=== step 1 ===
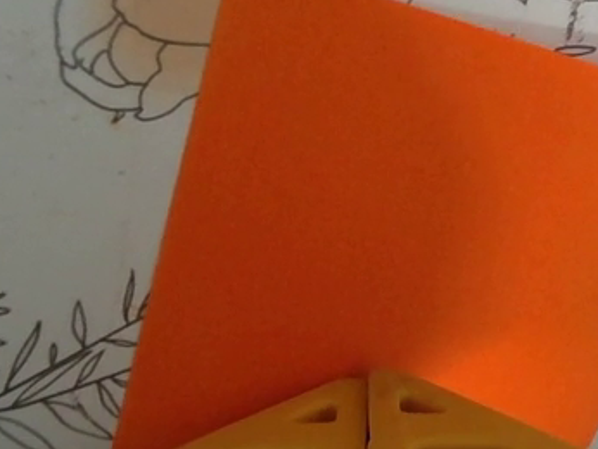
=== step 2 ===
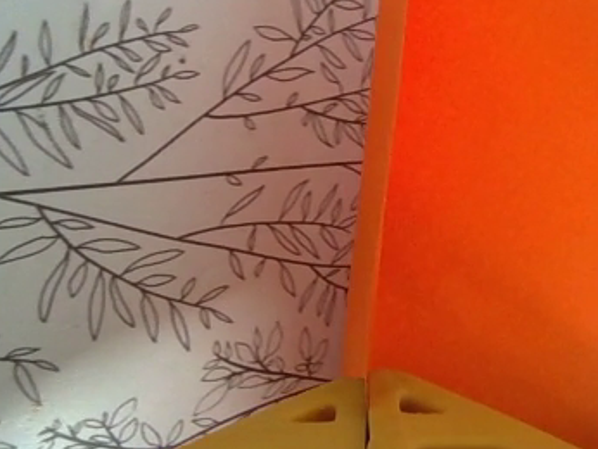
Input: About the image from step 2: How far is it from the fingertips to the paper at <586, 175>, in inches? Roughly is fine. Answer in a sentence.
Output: The distance from the fingertips to the paper at <586, 175> is 2 in.
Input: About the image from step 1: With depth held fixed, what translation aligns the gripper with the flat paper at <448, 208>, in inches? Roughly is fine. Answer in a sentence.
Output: Depth aside, aligning with the flat paper at <448, 208> needs a move of 0 in to the right and 1 in up.
